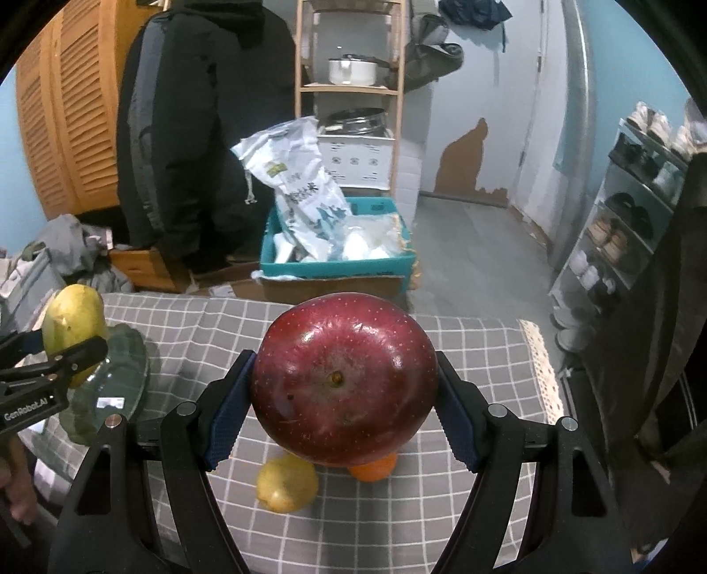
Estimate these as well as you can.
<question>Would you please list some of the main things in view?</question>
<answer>Fruit, checked tablecloth, plate, basket, jackets, shoe rack, shelves</answer>
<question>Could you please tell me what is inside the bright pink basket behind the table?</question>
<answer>The basket is teal; it holds plastic bags.</answer>
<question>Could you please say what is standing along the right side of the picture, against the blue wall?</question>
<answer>A rack of shoes</answer>
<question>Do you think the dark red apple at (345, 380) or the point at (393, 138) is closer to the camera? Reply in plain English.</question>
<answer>Checking the dark red apple at (345, 380) against the point at (393, 138), the one with less depth is the dark red apple at (345, 380).</answer>
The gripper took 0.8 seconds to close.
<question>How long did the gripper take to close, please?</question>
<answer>0.8 seconds</answer>
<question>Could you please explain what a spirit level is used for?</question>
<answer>A spirit level is used to check whether a surface is perfectly horizontal or vertical.</answer>
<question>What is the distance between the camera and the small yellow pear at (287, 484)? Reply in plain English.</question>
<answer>The small yellow pear at (287, 484) sits 22.4 cm from the camera.</answer>
